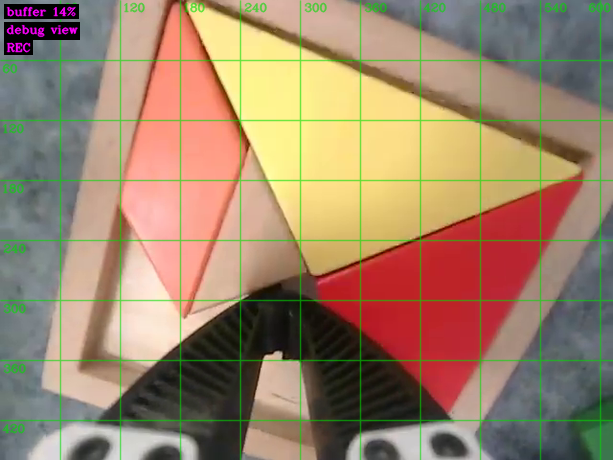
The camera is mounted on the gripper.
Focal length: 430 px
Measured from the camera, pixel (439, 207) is 10.6cm away.
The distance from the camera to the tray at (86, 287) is 11.9cm.
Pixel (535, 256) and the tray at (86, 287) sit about 11.7cm from each other.
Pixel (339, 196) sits 10.7cm from the camera.
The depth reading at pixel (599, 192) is 10.2cm.
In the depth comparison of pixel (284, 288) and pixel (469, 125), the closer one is pixel (469, 125).
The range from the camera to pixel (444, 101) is 10.1cm.
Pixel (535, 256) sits 10.8cm from the camera.
